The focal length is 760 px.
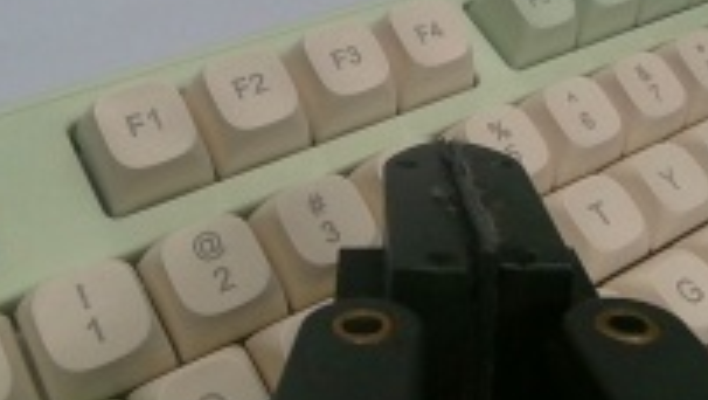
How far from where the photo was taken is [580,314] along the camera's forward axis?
0.074 meters

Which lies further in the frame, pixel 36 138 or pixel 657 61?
pixel 657 61

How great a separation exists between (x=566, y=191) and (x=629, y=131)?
0.024m

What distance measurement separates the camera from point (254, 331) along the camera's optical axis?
115 millimetres

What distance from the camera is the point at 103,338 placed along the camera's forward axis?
104 mm

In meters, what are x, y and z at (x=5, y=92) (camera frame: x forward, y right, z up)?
(0.170, -0.077, 0.024)

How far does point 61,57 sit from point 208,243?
88mm

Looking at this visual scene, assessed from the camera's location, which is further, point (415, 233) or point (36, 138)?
point (36, 138)

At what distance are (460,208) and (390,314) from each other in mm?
22

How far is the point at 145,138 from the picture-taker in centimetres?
12.0

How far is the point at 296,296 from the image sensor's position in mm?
118

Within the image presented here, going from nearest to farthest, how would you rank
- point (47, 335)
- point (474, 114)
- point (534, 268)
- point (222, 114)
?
point (534, 268) → point (47, 335) → point (222, 114) → point (474, 114)

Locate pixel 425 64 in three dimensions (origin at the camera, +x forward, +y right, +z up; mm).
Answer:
(141, 13, 25)

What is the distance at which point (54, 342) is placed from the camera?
0.102 meters

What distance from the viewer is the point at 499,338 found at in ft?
0.255

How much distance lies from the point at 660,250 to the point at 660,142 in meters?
0.026

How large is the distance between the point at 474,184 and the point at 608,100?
65 mm

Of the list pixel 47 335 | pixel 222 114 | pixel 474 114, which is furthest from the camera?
pixel 474 114

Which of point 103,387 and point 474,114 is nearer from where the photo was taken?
point 103,387

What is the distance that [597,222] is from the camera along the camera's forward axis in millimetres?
133

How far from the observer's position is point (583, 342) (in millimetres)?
70

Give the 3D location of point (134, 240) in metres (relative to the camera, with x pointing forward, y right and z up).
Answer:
(0.120, -0.034, -0.006)
